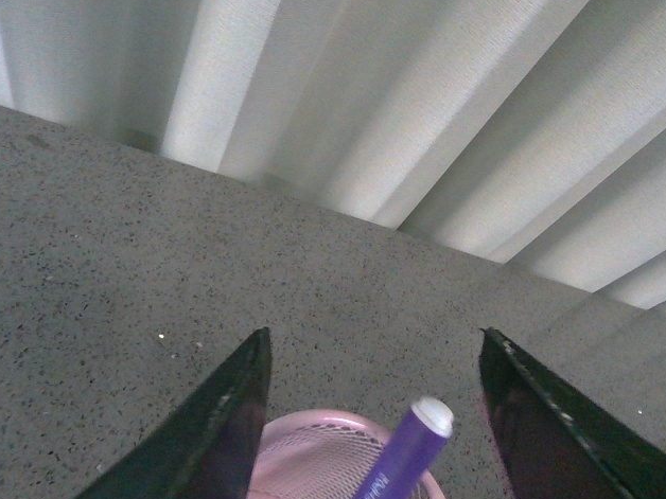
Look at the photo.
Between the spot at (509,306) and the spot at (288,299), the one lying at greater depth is the spot at (509,306).
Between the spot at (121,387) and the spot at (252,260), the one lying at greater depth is the spot at (252,260).
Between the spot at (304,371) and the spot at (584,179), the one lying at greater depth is the spot at (584,179).
